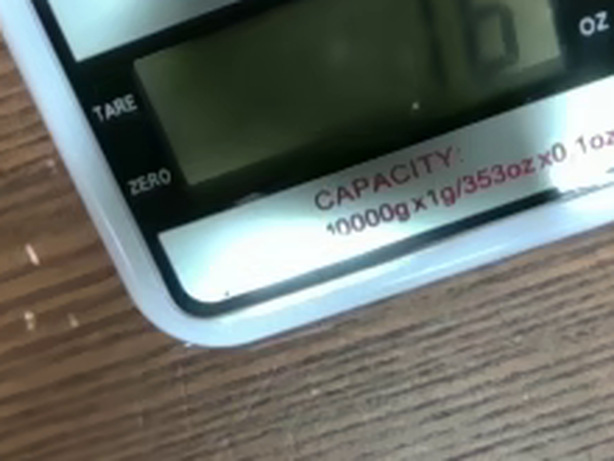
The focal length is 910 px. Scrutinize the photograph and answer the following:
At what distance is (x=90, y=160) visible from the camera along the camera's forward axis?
0.387ft

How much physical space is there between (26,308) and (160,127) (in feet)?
0.15

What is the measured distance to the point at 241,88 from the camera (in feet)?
0.38

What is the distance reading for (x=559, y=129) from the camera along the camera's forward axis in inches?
4.60

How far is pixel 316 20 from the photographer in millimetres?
111

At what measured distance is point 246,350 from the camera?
14.4 centimetres

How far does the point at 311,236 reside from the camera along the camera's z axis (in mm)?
122

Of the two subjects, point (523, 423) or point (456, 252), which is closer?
point (456, 252)

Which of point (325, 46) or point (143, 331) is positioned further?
point (143, 331)

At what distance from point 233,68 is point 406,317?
51 millimetres

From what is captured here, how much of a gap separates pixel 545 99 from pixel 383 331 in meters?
0.05

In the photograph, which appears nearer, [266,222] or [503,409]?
[266,222]

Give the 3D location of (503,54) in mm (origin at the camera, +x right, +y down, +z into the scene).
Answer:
(25, -22, 113)

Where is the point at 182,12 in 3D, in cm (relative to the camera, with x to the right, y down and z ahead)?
(-1.5, -2.6, 11.0)

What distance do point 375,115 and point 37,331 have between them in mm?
66

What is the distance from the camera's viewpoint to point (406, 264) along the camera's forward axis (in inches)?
4.89

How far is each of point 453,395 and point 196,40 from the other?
7.0 cm

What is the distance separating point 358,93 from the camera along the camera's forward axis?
0.12m

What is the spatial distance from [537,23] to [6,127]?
0.253ft

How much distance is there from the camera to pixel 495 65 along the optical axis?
0.373 feet

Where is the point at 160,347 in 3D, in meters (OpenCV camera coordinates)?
(-0.023, 0.019, 0.144)
